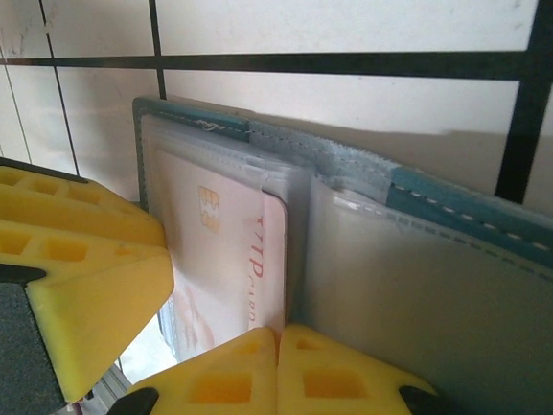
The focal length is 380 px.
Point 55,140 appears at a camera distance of twenty-one centimetres.
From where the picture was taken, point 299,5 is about seven centimetres away.
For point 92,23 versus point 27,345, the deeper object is point 92,23.
